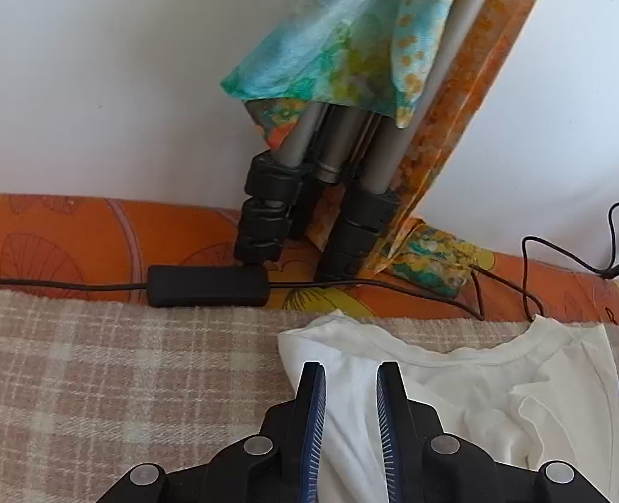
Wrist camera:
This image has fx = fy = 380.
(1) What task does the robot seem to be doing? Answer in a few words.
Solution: Picking up or folding clothing
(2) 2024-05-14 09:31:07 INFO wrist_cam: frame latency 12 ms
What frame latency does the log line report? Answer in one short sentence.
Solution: The log line reports a frame latency of 12 ms.
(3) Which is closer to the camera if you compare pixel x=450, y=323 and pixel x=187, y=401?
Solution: Pretty sure it's pixel x=187, y=401.
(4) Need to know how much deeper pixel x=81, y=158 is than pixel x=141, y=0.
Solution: My estimate is 6.4 cm.
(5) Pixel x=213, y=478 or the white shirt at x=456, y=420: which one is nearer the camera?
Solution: Going with pixel x=213, y=478.
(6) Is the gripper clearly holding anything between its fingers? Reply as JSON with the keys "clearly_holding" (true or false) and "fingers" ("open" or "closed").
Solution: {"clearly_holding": false, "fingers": "open"}
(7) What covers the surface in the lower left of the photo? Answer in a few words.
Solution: A checked, beige and brownish-pink cloth
